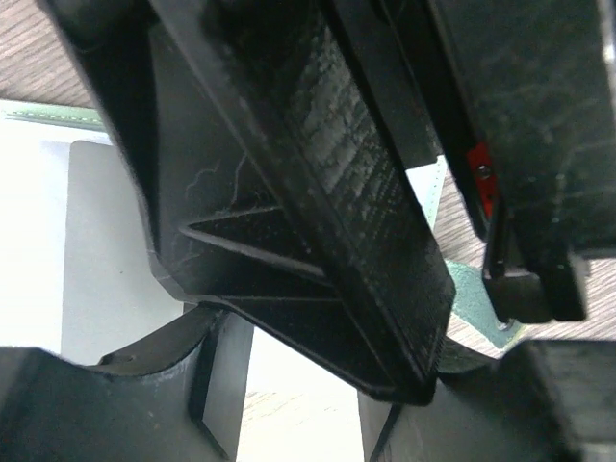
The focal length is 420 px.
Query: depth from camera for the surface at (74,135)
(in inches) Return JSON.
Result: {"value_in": 5.3}
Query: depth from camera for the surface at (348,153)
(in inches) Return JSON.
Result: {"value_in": 1.8}
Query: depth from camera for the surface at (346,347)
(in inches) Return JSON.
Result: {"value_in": 2.7}
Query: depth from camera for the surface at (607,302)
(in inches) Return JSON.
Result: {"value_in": 7.4}
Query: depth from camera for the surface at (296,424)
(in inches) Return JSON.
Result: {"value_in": 7.3}
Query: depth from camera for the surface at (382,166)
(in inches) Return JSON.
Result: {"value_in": 2.0}
